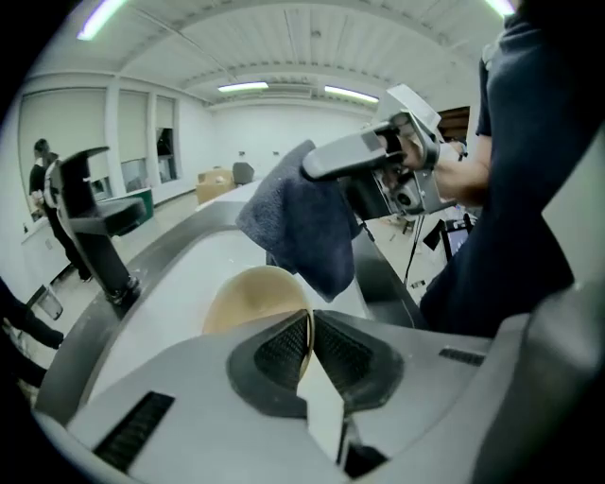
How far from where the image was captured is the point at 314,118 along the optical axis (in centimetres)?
347.3

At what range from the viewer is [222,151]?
3.887m

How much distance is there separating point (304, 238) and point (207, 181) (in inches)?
122.50

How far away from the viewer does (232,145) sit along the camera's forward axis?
3.812 metres

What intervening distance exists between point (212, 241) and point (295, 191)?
0.818 feet

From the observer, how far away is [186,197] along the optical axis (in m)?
3.206

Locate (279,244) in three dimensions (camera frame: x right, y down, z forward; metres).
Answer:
(-0.025, 0.003, 0.139)

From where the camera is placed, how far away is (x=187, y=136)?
8.757ft

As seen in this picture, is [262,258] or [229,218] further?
[229,218]

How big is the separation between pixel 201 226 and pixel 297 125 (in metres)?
4.766

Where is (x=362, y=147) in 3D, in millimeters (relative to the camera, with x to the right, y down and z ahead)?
(53, -85, 111)

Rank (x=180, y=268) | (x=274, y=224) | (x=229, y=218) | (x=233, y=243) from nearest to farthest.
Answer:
(x=274, y=224) < (x=180, y=268) < (x=233, y=243) < (x=229, y=218)

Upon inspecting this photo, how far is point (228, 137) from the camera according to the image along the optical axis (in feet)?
12.021

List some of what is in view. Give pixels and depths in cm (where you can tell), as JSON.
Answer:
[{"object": "cloth", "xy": [305, 227], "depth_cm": 13.8}, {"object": "bowl", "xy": [252, 295]}]

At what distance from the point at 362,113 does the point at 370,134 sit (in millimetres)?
5066

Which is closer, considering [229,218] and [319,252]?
[319,252]

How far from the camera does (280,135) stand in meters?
3.752

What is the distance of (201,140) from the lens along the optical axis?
319.1cm
